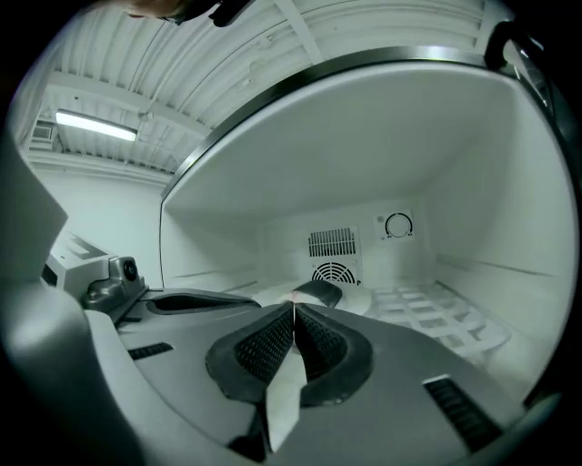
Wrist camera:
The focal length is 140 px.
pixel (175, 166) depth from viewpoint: 248.4 cm
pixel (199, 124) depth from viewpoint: 164.8 cm
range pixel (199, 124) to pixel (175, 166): 152.3 cm
